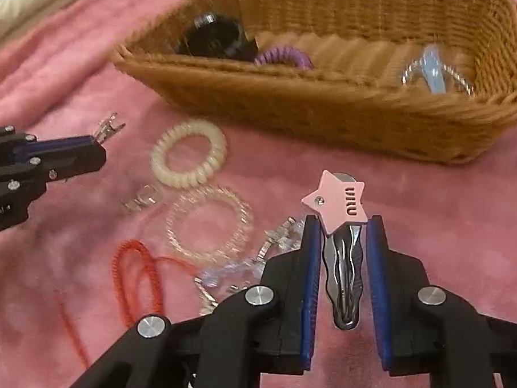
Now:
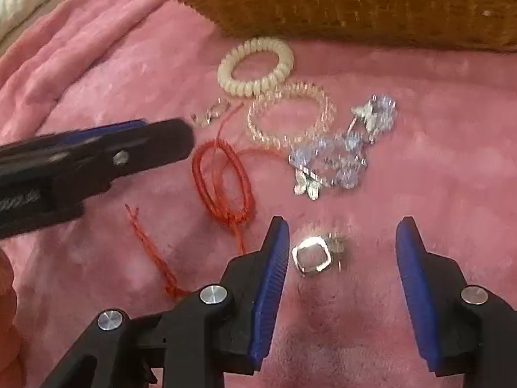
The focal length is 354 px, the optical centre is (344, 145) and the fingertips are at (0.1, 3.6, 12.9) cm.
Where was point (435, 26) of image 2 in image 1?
[376, 135]
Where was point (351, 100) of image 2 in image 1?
[269, 217]
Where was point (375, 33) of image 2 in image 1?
[313, 131]
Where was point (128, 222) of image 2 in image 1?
[57, 308]
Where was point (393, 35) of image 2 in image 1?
[331, 135]
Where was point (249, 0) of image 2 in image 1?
[185, 85]
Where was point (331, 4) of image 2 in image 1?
[265, 102]
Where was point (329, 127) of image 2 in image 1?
[242, 247]
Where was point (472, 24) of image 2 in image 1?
[415, 138]
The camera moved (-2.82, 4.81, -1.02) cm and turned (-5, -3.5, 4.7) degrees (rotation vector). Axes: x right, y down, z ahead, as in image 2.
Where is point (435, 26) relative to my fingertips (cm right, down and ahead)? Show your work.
In image 1: (376, 135)
Lens distortion: too large to triangulate
Estimated depth: about 20.1 cm
Right of the camera: about 5.5 cm
Down from the camera: about -7.2 cm
Offset = (right, down, depth) - fingertips = (5.5, -7.2, 20.1) - (0.1, 3.6, 12.9) = (5.4, -10.8, 7.2) cm
Between the fingers? no
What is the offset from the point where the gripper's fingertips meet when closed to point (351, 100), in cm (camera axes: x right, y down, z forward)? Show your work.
In image 1: (269, 217)
Lens distortion: small
Corrected for the turn = (269, 217) rotated by (5, 3.5, -4.7) degrees = (297, 190)
Parallax in y = 190 - 100 = 90 px
Pixels from centre = 190 - 145 = 45 px
Depth = (focal length * move down - pixels from centre * move ahead) / parallax = (354 * 4.81 - 45 * (-1.02)) / 90 = (1702.74 - (-45.9)) / 90 = 1748.64 / 90 = 19.4 cm
Right of the camera = (x - centre x) * depth / focal length = (351 - 344) * 19.4 / 354 = 0.4 cm
Down from the camera = (y - centre y) * depth / focal length = (100 - 145) * 19.4 / 354 = -2.5 cm
Offset = (right, down, depth) - fingertips = (0.4, -2.5, 19.4) - (0.1, 3.6, 12.9) = (0.3, -6.1, 6.5) cm
Between the fingers? no
